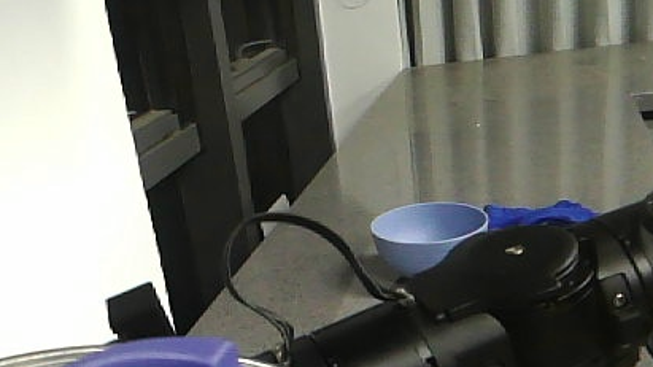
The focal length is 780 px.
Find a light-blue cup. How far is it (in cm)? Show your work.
Pixel: (439, 223)
Edges: (378, 252), (480, 208)
Span in pixels = sqrt((480 - 378)^2 + (252 - 208)^2) = 111 px
Real span: about 14.8 cm
Depth = focal length * real span / span in pixels = 780 * 14.8 / 111 = 104.0 cm
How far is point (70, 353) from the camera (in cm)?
21.2
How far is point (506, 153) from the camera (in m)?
1.494
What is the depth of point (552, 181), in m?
1.293
